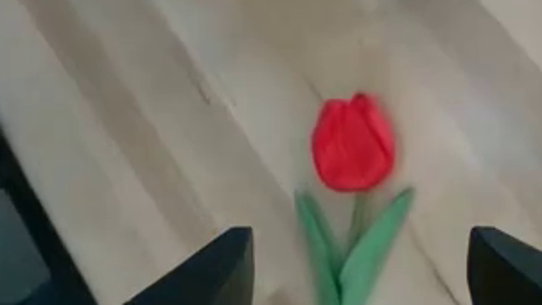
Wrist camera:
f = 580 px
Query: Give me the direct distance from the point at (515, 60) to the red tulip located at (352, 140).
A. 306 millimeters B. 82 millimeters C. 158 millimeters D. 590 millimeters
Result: B
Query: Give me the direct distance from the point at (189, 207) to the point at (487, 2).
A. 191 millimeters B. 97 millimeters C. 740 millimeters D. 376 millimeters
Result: A
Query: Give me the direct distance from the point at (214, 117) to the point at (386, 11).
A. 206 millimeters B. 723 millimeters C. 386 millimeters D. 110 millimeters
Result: D
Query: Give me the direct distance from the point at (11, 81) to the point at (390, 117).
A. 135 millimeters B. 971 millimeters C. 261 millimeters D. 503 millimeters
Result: C
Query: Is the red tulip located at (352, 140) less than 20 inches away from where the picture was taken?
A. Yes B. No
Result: A
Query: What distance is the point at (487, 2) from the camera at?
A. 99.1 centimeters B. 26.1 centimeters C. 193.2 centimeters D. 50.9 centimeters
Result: B
